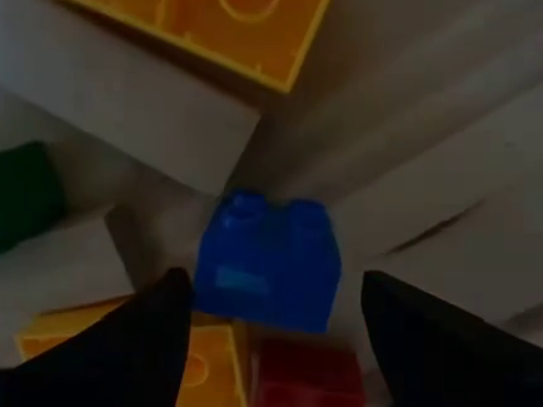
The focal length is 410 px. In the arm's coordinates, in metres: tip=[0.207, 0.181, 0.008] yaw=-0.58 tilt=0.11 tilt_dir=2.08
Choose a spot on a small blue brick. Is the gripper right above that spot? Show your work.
Small blue brick: pixel (267, 259)
Where the gripper would land: (284, 290)
Error right in the picture: about -0.003 m
Error up in the picture: about 0.016 m
Picture right, in the arm's axes = (cos(yaw), sin(yaw)) = (cos(-0.58), sin(-0.58)) = (0.836, -0.548)
Picture up, in the arm's axes = (-sin(yaw), cos(yaw)) = (0.548, 0.836)
Move = error right * picture right + error up * picture up = -0.003 * (0.836, -0.548) + 0.016 * (0.548, 0.836) = (0.006, 0.015) m
New position = tip + move = (0.207, 0.181) + (0.006, 0.015) = (0.213, 0.196) m
Length of the move = sqrt(0.006^2 + 0.015^2) = 0.016 m
Lined up (within 0.02 m)? 0.016 < 0.02, so yes
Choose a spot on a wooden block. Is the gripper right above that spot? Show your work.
Wooden block: pixel (94, 104)
Where the gripper would land: (284, 290)
Error right in the picture: about -0.046 m
Error up in the picture: about 0.049 m
Picture right, in the arm's axes = (cos(yaw), sin(yaw)) = (cos(-0.58), sin(-0.58)) = (0.836, -0.548)
Picture up, in the arm's axes = (-sin(yaw), cos(yaw)) = (0.548, 0.836)
Move = error right * picture right + error up * picture up = -0.046 * (0.836, -0.548) + 0.049 * (0.548, 0.836) = (-0.012, 0.066) m
New position = tip + move = (0.207, 0.181) + (-0.012, 0.066) = (0.195, 0.247) m
Length of the move = sqrt((-0.012)^2 + 0.066^2) = 0.067 m
Lined up (within 0.02 m)? 0.067 >= 0.02, so no
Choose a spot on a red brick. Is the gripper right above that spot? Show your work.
Red brick: pixel (300, 386)
Where the gripper would land: (284, 290)
Error right in the picture: about 0.006 m
Error up in the picture: about -0.031 m
Picture right, in the arm's axes = (cos(yaw), sin(yaw)) = (cos(-0.58), sin(-0.58)) = (0.836, -0.548)
Picture up, in the arm's axes = (-sin(yaw), cos(yaw)) = (0.548, 0.836)
Move = error right * picture right + error up * picture up = 0.006 * (0.836, -0.548) + (-0.031) * (0.548, 0.836) = (-0.012, -0.029) m
New position = tip + move = (0.207, 0.181) + (-0.012, -0.029) = (0.195, 0.152) m
Length of the move = sqrt((-0.012)^2 + (-0.029)^2) = 0.031 m
Lined up (within 0.02 m)? 0.031 >= 0.02, so no
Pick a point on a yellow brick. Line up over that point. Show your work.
Yellow brick: pixel (207, 21)
Where the gripper would land: (284, 290)
Error right in the picture: about -0.016 m
Error up in the picture: about 0.065 m
Picture right, in the arm's axes = (cos(yaw), sin(yaw)) = (cos(-0.58), sin(-0.58)) = (0.836, -0.548)
Picture up, in the arm's axes = (-sin(yaw), cos(yaw)) = (0.548, 0.836)
Move = error right * picture right + error up * picture up = -0.016 * (0.836, -0.548) + 0.065 * (0.548, 0.836) = (0.022, 0.063) m
New position = tip + move = (0.207, 0.181) + (0.022, 0.063) = (0.229, 0.244) m
Length of the move = sqrt(0.022^2 + 0.063^2) = 0.067 m
Lined up before moving (within 0.02 m)? 0.067 >= 0.02, so no
